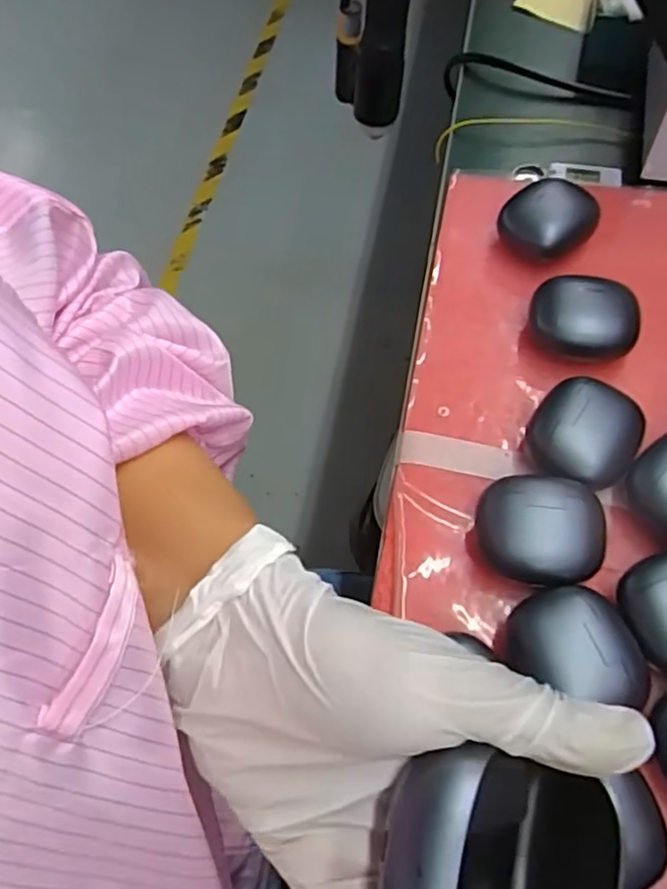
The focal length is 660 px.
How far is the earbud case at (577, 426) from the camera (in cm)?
32.7
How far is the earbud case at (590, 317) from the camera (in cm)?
36.2
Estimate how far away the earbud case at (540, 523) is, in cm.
30.4
